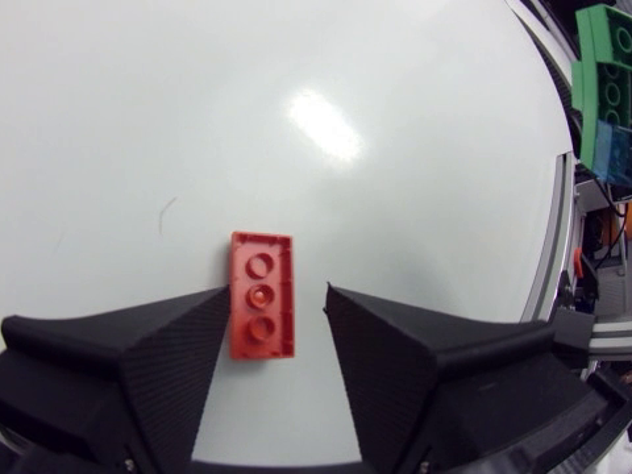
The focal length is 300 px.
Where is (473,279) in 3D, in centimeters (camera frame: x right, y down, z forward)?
(14.1, 4.0, 23.9)

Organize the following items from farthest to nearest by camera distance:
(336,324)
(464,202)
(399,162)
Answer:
(464,202) > (399,162) > (336,324)

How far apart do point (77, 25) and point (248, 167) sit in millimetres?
175

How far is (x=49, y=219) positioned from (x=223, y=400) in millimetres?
140

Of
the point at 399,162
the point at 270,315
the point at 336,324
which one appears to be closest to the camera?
the point at 336,324

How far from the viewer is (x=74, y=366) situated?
4.4cm

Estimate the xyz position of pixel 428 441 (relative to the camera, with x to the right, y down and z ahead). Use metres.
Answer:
(0.029, 0.049, 0.056)

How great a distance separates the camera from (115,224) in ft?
0.431

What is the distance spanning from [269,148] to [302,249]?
0.209 ft

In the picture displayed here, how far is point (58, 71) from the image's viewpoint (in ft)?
0.382

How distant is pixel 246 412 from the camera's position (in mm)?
149

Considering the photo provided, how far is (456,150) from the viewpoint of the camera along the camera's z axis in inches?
9.88

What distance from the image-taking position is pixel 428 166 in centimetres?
23.0

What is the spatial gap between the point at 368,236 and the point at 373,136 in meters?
0.074

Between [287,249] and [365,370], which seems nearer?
[365,370]

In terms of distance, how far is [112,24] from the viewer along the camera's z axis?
134 millimetres

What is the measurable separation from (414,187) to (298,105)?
0.345 ft

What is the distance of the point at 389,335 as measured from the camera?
0.261 feet

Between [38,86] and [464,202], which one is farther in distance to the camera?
[464,202]

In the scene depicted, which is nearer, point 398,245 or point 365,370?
point 365,370

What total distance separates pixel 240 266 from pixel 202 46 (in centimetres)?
14.9

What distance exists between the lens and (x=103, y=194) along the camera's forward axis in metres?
0.129

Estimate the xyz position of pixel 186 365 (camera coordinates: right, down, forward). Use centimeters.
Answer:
(-4.0, 4.2, 8.4)
